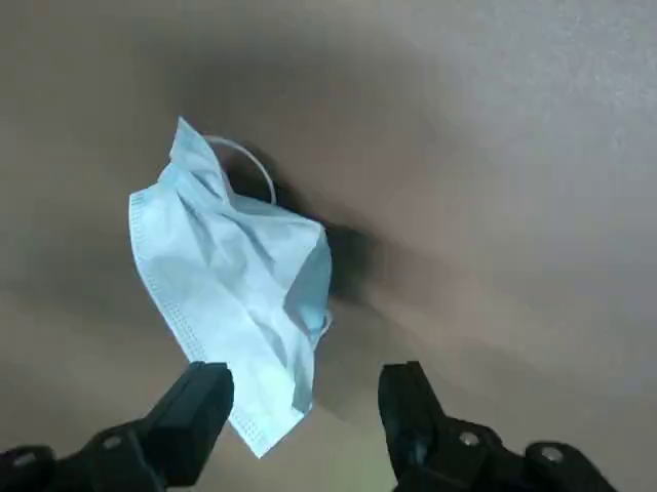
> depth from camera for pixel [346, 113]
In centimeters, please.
18.5cm
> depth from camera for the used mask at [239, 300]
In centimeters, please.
20.9cm
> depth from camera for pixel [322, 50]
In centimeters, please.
17.6cm
